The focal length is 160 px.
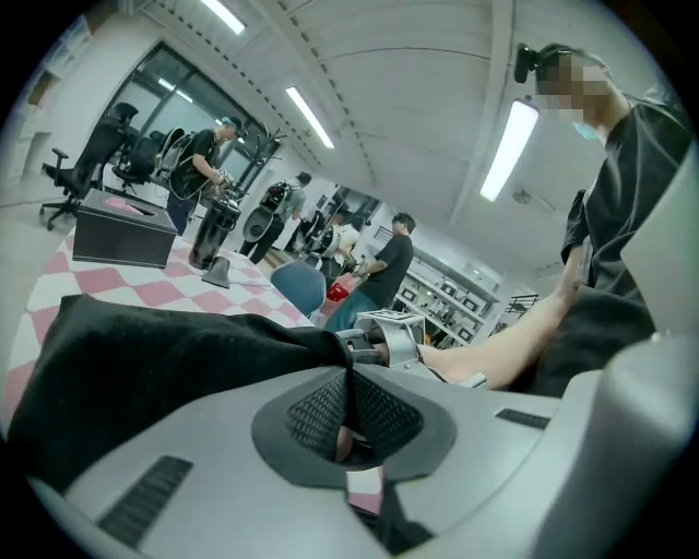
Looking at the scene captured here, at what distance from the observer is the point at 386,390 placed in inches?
2.89

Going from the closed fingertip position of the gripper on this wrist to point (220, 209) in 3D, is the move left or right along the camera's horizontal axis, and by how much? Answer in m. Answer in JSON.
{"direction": "left", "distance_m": 0.308}

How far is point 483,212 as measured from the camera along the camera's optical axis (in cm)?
199.1

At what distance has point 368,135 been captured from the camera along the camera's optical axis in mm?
2108

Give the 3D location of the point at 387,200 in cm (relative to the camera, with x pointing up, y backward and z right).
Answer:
(184.8, -344.7, 89.4)

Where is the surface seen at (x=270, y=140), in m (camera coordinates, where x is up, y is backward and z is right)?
(1.353, -1.201, -0.732)

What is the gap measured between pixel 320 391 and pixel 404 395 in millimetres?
43

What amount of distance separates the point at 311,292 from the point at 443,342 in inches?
96.33

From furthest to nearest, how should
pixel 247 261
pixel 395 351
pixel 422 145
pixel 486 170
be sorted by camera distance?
pixel 422 145 > pixel 486 170 > pixel 247 261 > pixel 395 351

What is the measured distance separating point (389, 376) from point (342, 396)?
0.04m

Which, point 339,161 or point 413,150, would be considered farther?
point 339,161

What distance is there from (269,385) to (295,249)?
4.68m

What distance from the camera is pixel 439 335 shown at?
8.176 ft

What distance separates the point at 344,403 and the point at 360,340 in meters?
0.07

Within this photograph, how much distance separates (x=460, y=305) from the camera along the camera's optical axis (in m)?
2.22

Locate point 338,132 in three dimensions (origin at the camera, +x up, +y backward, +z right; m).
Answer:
(2.552, -2.247, -0.159)

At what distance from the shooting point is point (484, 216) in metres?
2.04

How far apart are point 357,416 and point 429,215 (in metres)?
3.81

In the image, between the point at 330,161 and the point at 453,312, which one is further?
the point at 330,161

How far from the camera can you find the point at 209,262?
1.200 feet

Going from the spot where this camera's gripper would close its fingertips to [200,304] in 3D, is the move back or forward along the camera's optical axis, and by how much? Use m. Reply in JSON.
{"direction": "forward", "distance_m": 0.155}

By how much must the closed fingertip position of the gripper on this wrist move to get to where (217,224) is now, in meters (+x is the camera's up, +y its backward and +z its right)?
(0.195, -0.221, -0.323)

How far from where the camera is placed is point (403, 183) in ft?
9.17

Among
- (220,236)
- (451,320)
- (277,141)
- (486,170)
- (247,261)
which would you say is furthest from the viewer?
(277,141)

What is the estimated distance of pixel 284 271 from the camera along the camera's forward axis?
46.08 inches

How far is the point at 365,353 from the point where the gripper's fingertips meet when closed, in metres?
0.04
